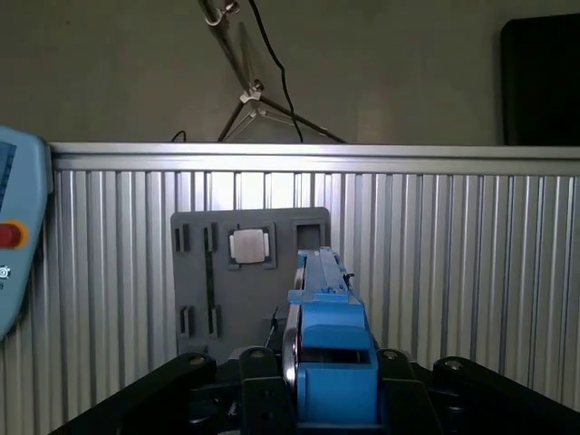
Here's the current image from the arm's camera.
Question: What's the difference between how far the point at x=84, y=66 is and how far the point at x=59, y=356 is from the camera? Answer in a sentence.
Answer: I'd say 0.78 m.

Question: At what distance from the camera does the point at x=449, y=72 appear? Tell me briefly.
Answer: 1.25 m from the camera.

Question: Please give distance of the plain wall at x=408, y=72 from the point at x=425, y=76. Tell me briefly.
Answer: Close to 0.06 m.

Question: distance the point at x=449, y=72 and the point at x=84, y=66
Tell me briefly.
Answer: Close to 1.29 m.

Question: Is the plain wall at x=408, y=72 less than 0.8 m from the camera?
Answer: nope

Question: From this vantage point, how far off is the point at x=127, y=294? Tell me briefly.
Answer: About 0.47 m from the camera.

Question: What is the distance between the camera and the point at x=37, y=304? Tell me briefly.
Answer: Estimated at 0.48 m.

